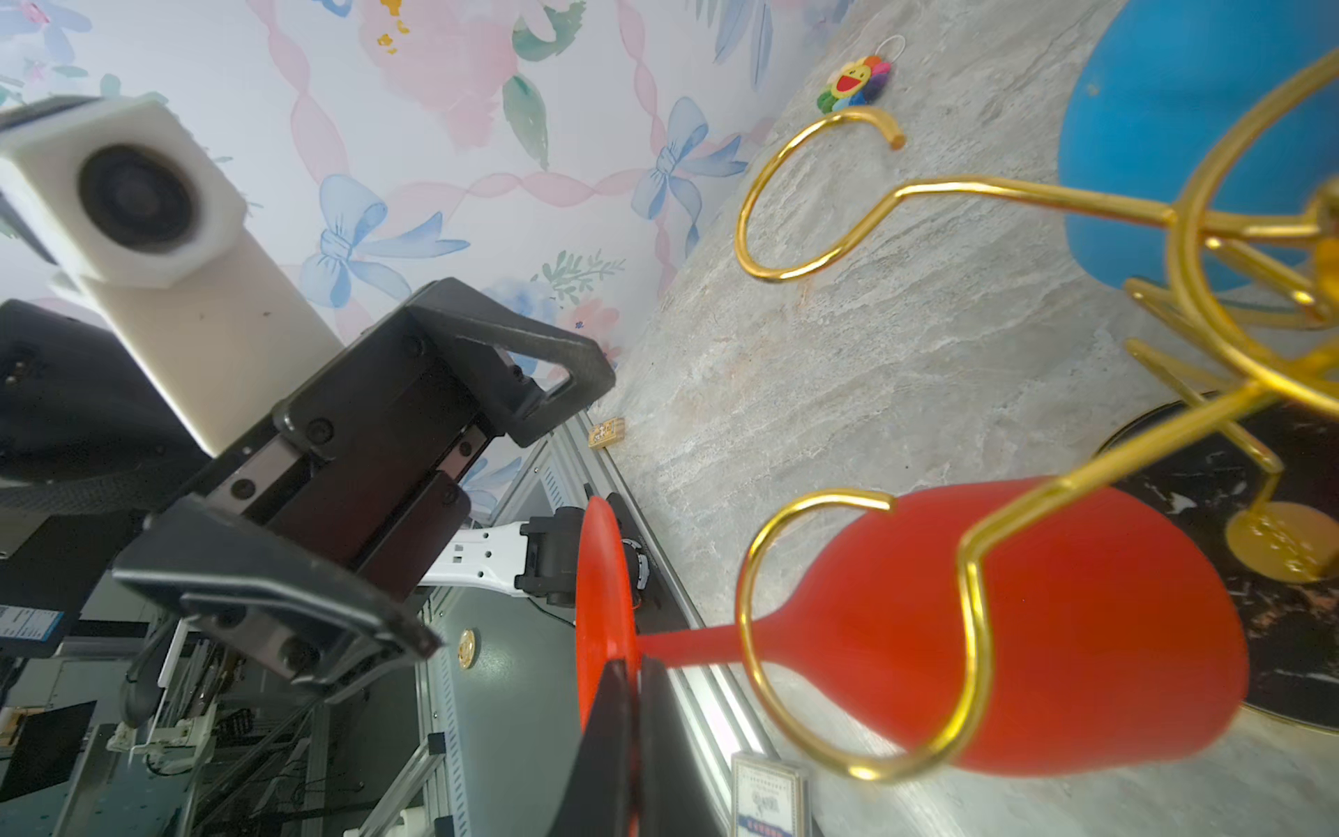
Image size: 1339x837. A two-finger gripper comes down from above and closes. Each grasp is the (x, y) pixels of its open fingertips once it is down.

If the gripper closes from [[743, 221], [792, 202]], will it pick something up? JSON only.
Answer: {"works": true}

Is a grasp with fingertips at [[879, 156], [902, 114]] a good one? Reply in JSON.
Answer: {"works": true}

